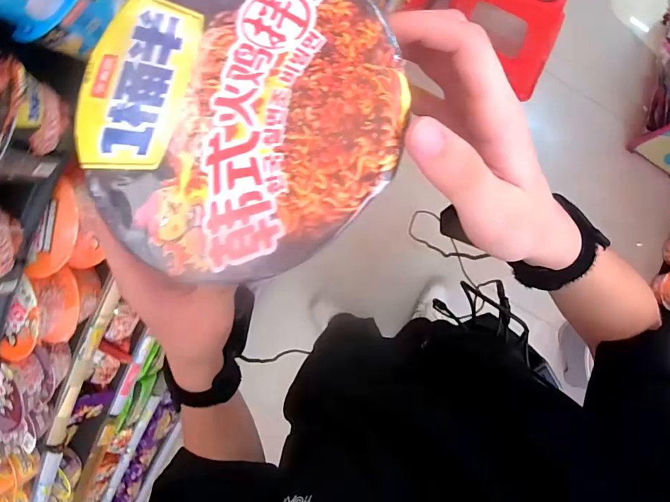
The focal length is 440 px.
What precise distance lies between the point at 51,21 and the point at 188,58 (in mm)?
294

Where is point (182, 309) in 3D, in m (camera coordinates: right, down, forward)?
(-0.085, 0.033, 0.232)

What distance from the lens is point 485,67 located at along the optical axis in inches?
6.25

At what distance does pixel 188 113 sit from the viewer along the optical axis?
167 millimetres

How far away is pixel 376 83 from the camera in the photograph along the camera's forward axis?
15.3cm

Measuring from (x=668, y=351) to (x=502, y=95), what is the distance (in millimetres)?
248

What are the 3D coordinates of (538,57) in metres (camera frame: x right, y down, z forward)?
(0.661, -0.628, 1.213)

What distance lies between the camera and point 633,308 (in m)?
0.292

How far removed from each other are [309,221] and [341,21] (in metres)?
0.079

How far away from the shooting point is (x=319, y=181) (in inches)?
6.35

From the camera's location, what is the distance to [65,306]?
58.8 cm

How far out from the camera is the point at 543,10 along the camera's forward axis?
0.954 meters

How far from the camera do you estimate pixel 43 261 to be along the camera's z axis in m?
0.488

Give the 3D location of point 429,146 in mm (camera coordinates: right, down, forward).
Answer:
(34, -37, 150)

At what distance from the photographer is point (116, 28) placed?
0.165m
